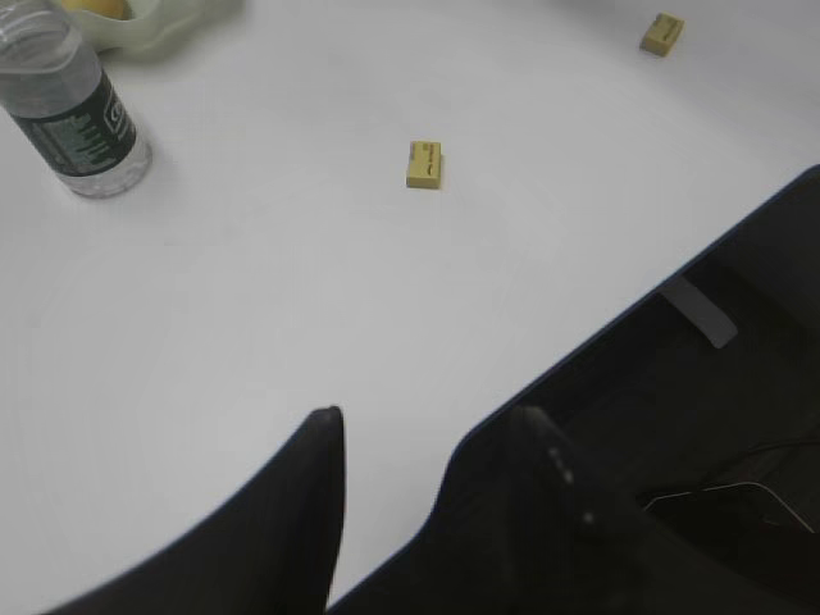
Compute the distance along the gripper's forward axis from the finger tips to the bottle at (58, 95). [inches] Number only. 10.4
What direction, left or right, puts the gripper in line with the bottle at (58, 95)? left
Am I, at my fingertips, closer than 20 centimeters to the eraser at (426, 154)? no
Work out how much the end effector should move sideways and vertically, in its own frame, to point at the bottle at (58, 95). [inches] 7.8 to the left, then 1.8 up
